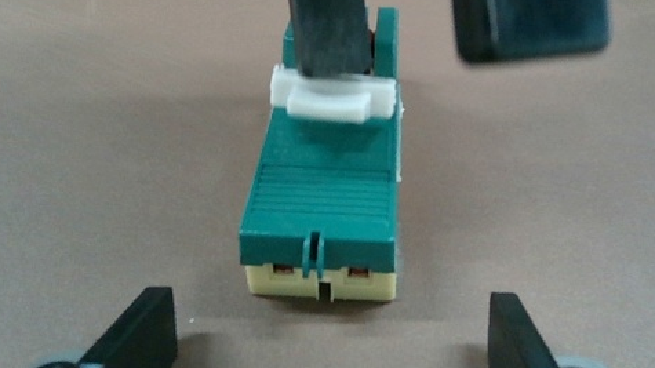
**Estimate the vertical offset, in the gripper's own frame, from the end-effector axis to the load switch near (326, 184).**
up by 4.4 centimetres

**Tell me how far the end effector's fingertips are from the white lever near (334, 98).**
6.9 centimetres

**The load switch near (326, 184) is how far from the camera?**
15.7 centimetres

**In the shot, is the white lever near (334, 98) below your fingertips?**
no

